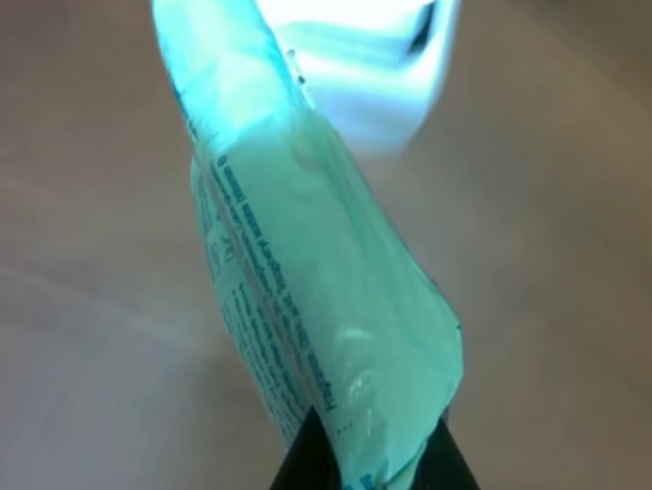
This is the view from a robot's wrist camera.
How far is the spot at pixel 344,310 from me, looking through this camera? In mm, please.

76 mm

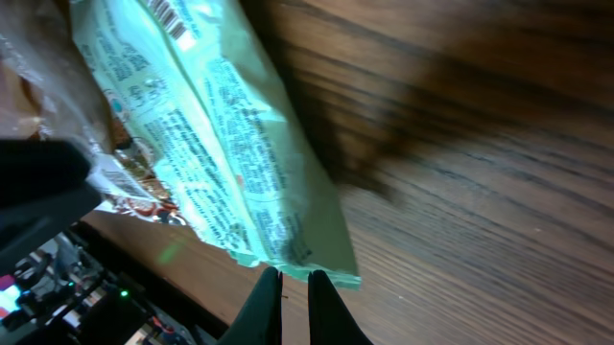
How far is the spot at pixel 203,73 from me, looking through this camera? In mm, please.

86 mm

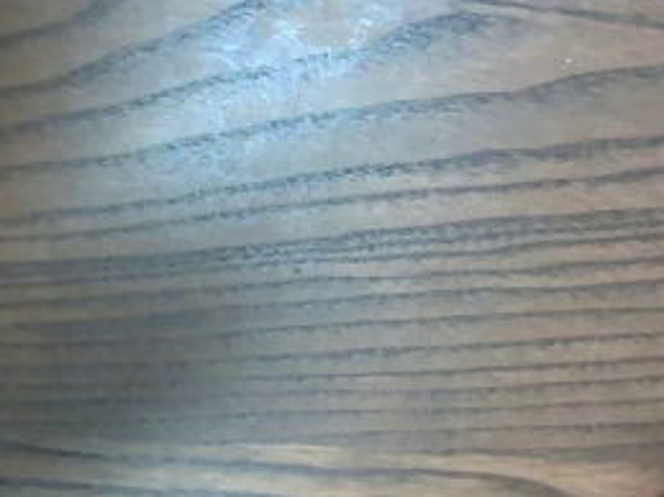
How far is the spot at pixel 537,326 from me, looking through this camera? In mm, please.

244 mm

